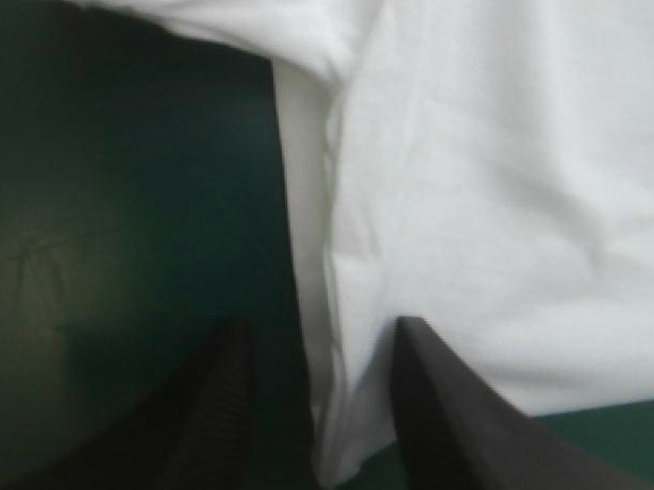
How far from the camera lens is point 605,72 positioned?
120 millimetres

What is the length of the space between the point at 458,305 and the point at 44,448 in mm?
96

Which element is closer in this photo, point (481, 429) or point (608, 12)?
point (481, 429)

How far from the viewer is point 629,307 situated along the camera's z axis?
0.127m

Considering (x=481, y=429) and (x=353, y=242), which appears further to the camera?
(x=353, y=242)

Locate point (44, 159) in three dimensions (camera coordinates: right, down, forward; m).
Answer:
(-0.059, -0.018, 0.109)

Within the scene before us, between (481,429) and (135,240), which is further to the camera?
(135,240)

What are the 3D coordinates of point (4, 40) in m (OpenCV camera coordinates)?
(-0.065, -0.041, 0.105)

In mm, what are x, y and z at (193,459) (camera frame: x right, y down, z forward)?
(-18, 29, 73)

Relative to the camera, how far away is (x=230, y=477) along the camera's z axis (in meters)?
0.100

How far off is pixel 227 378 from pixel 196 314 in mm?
27

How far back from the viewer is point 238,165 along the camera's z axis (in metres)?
0.114

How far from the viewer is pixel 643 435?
0.135 meters

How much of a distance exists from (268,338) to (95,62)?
7.0 cm

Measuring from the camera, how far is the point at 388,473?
0.127 m

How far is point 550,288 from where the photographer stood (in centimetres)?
12.3

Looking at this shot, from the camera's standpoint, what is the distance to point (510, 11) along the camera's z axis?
115 mm

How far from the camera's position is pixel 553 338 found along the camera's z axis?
123 mm

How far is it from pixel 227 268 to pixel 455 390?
55 millimetres

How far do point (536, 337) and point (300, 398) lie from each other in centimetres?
5.6

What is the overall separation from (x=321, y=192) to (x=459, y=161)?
32 millimetres
